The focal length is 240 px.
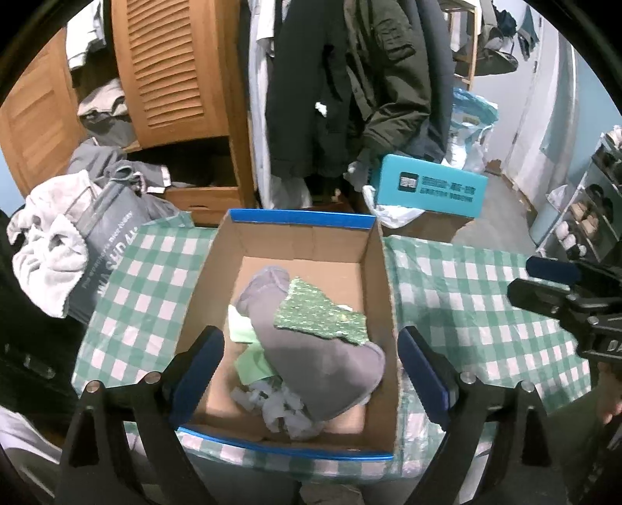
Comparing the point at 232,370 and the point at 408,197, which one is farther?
the point at 408,197

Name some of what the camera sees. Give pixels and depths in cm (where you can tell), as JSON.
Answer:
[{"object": "white towel", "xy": [51, 249]}, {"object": "grey garment", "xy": [323, 361], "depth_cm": 24.0}, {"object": "grey bag", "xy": [105, 249], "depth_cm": 39.1}, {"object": "teal box", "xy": [428, 187], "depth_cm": 55.0}, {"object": "green sparkly cloth", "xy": [319, 317], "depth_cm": 26.4}, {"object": "green-checked tablecloth", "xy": [467, 311], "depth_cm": 36.0}]

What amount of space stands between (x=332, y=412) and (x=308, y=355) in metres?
0.072

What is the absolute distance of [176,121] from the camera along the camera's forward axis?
57.6cm

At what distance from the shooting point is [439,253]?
418 millimetres

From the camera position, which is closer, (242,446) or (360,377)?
(242,446)

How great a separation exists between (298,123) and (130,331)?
1.922 feet

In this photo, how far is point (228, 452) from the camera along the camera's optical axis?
0.730ft

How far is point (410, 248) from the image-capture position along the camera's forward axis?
0.421 m

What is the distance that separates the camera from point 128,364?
0.289 metres

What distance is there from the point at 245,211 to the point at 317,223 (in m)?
0.110

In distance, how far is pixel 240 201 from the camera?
83.0cm

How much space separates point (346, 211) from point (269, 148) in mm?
339

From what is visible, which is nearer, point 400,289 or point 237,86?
point 400,289

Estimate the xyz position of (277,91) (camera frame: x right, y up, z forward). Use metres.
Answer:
(-0.078, 0.415, 0.470)

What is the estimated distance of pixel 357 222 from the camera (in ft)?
1.103

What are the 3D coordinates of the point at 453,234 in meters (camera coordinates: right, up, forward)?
(0.491, 0.096, 0.703)

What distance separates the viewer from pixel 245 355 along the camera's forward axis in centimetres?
28.1
